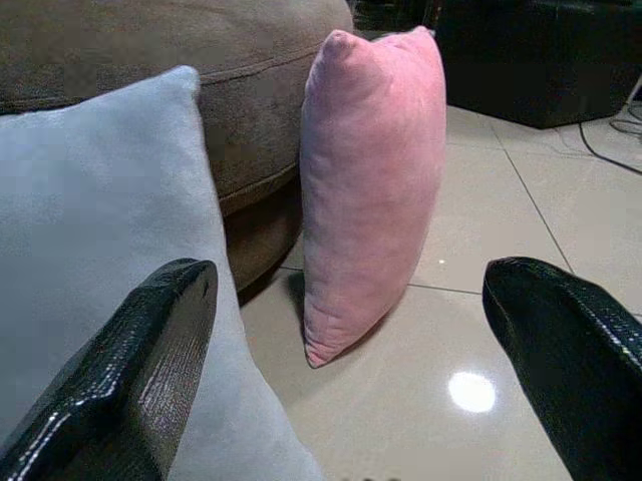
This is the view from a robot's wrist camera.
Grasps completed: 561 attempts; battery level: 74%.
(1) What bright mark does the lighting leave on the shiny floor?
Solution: A round white glare spot
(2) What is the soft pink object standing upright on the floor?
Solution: It is a pink pillow.
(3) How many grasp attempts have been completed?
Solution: 561 grasp attempts have been completed.
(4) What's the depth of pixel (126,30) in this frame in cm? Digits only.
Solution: 30.0
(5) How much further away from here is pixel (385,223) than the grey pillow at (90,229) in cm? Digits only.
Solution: 22.6
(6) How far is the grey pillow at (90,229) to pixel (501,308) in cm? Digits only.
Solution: 20.2
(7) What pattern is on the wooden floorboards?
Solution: The floor is pale tile, not wood
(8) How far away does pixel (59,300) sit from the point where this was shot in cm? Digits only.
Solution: 20.5
